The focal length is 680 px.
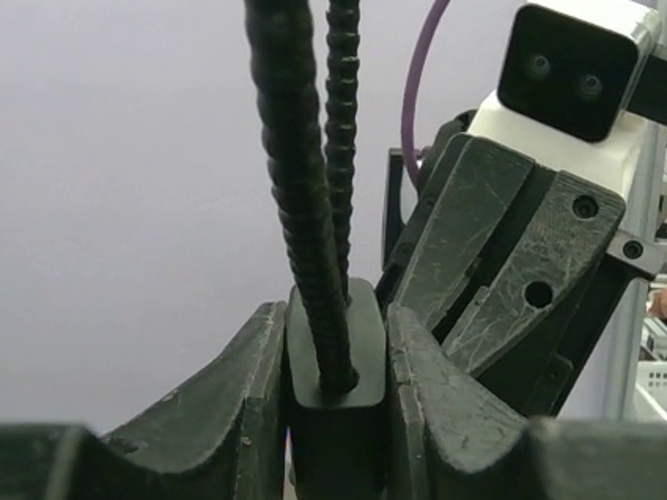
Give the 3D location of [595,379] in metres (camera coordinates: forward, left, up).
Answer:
(0.896, -0.347, -0.172)

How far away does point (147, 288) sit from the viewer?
3.135ft

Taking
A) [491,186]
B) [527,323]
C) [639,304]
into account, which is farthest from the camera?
[639,304]

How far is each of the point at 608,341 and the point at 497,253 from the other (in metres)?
0.76

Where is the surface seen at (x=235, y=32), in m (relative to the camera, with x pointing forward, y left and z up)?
(0.864, 0.125, 0.279)

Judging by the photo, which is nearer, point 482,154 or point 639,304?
point 482,154

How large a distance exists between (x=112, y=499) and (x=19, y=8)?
1.01 meters

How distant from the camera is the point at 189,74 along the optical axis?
34.85 inches

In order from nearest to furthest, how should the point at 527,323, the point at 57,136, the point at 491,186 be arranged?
the point at 527,323, the point at 491,186, the point at 57,136

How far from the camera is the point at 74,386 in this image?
3.290 feet

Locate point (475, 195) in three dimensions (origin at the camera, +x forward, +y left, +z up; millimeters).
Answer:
(208, -44, 17)

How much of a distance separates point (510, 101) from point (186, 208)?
2.412ft

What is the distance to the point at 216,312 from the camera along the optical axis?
37.24 inches

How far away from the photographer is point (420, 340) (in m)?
0.12

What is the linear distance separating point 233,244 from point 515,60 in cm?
72.5

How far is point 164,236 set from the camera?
936 millimetres

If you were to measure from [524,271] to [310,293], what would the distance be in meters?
0.11

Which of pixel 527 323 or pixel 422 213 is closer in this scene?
pixel 527 323

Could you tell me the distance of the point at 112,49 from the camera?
895 mm

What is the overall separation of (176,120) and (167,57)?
0.08 metres

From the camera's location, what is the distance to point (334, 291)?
0.10 meters

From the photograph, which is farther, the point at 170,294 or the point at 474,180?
the point at 170,294

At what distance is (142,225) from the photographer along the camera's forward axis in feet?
3.08
